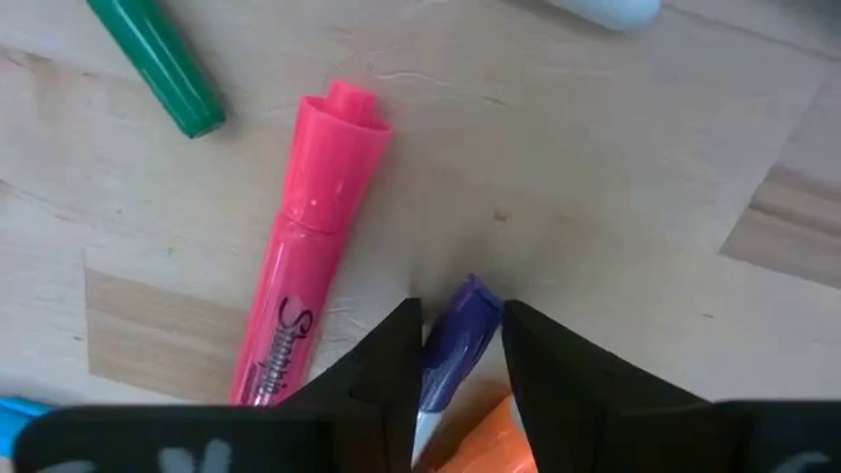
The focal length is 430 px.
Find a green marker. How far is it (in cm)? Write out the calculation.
Position in the image: (155, 59)
Edge pixels: (139, 73), (184, 40)
Size in the image = √((184 − 139)² + (73 − 40)²) = 56 px
Physical size ≈ 1.1 cm
Depth = focal length × physical size ÷ size in the image = 430 × 1.1 ÷ 56 = 8.4 cm
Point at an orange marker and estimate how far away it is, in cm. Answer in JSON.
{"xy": [489, 440], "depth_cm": 11.5}
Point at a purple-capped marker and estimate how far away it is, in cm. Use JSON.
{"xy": [457, 333], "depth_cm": 10.0}
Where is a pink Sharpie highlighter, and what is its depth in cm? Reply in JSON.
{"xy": [305, 250], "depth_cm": 9.7}
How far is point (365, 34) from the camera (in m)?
0.084
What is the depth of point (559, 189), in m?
0.092
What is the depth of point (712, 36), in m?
0.079
